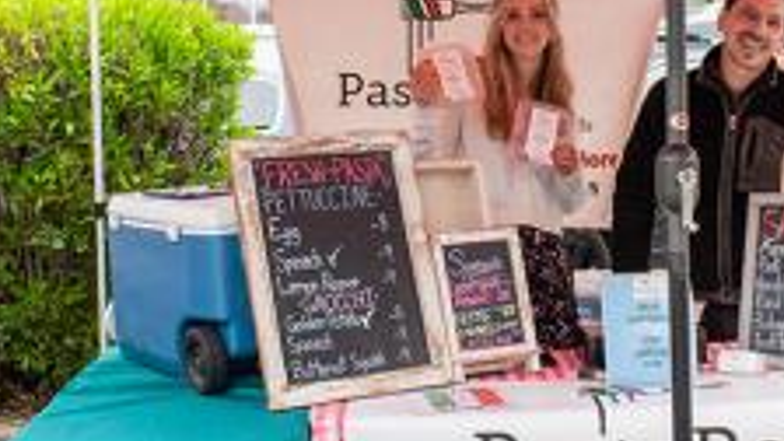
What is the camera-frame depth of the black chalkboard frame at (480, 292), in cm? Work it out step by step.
Edge pixels: (474, 230), (498, 371)
True size parallel to the image plane: about 34.2 cm
Size in the image = sqrt((498 - 474)^2 + (371 - 230)^2) = 143 px
Focal length: about 1590 px
Depth = focal length * true size / size in the image = 1590 * 34.2 / 143 = 380.3 cm
